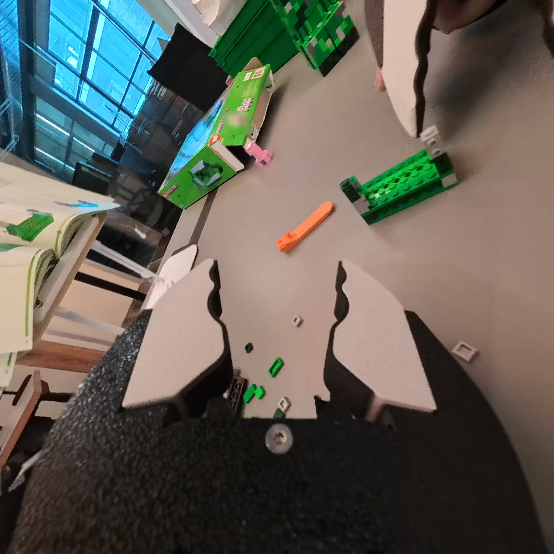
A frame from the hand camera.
1. Estimate the camera's range to point x=138, y=365. Report lengths in m. A rough figure will do.
0.07 m
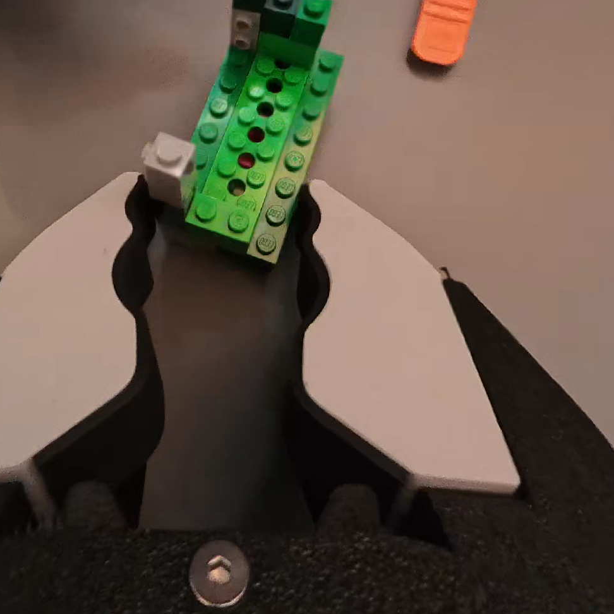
2. Estimate the camera's range to point x=572, y=145. Report lengths in m. A rough figure will do.
0.16 m
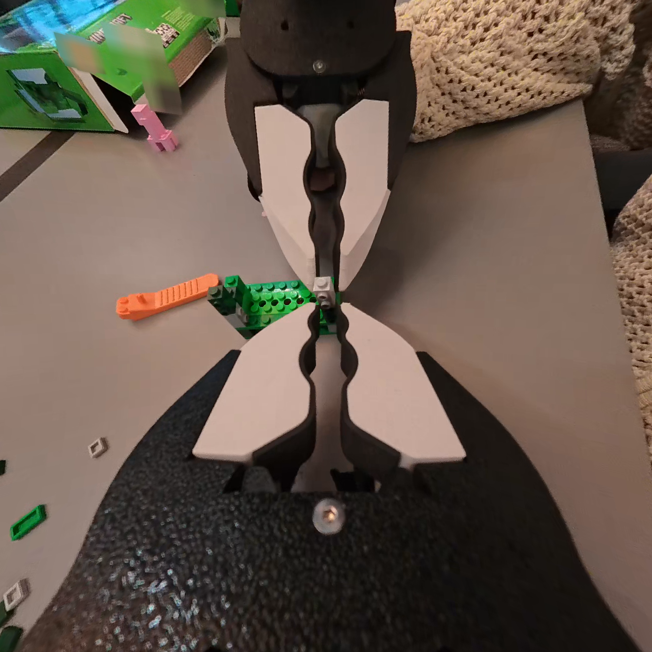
3. Estimate the camera's range to point x=346, y=265. Report lengths in m. A rough figure will do.
0.14 m
